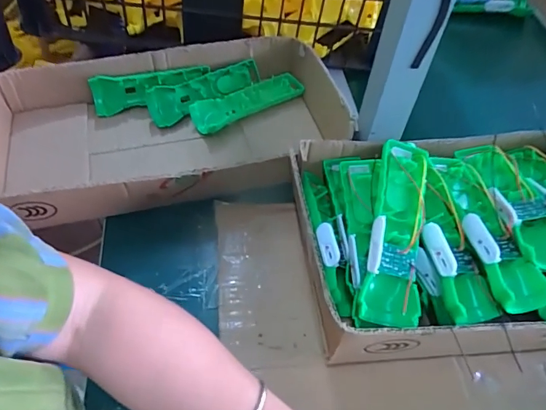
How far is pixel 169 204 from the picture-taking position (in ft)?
1.63

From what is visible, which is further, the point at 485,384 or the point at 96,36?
the point at 96,36

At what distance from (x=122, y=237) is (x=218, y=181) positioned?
13.1cm

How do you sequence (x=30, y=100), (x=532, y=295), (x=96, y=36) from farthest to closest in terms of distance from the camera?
(x=96, y=36)
(x=30, y=100)
(x=532, y=295)

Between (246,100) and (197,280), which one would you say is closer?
(197,280)

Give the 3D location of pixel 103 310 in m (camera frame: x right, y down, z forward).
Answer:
(-0.117, 0.073, 0.292)

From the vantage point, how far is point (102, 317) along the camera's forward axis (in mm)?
289

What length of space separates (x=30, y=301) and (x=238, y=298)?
0.23m

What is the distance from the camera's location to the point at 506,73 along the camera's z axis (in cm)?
112.4

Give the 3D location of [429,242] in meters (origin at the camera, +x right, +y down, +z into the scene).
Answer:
(0.137, 0.033, 0.385)

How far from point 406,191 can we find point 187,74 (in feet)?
1.17

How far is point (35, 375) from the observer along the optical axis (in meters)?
0.25

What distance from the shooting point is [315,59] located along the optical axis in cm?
61.3

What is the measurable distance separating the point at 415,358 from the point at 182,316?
0.24 metres

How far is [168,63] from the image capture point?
603mm

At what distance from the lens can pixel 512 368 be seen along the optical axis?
0.42 metres

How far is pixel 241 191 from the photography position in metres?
0.52

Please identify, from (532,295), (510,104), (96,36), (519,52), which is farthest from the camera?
(510,104)

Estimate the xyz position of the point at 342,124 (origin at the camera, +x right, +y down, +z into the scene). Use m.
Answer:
(0.107, -0.124, 0.679)

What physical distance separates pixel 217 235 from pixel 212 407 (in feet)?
0.76

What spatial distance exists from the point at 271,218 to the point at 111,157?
0.23 m

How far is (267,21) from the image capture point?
0.65m

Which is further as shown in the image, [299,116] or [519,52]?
[519,52]
